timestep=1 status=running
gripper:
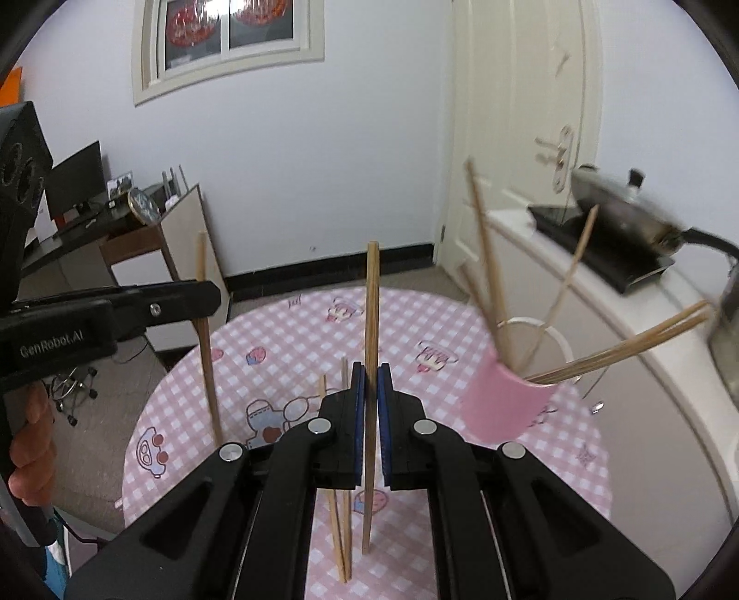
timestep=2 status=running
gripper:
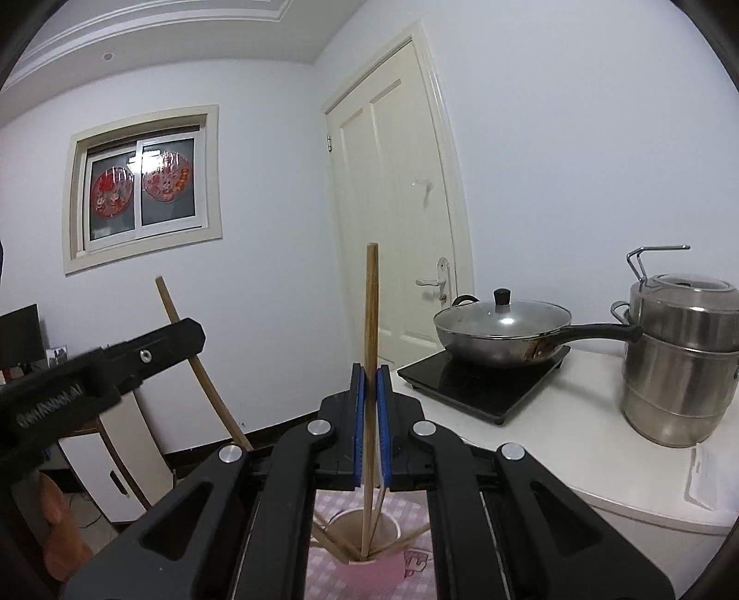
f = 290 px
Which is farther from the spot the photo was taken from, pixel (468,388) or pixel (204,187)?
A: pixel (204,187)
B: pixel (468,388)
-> A
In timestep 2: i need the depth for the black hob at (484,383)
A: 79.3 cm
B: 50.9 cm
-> B
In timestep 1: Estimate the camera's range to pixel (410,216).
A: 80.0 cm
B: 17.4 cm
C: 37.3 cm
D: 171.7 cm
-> D
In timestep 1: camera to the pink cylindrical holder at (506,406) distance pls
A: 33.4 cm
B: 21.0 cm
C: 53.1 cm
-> B
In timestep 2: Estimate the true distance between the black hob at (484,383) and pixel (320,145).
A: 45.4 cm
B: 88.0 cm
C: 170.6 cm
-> C
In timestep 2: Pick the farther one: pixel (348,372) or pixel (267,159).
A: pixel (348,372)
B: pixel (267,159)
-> A
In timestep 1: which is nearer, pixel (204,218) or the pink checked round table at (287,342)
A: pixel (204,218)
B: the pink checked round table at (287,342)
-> B
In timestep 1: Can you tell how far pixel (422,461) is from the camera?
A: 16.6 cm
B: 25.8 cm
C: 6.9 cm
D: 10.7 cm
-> C
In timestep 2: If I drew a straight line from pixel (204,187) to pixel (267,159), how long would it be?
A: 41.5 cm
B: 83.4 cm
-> A
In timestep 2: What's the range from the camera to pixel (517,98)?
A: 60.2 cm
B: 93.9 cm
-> A
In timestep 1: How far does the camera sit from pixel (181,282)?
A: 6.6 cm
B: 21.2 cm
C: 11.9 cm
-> C
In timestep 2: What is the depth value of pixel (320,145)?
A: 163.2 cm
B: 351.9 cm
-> A
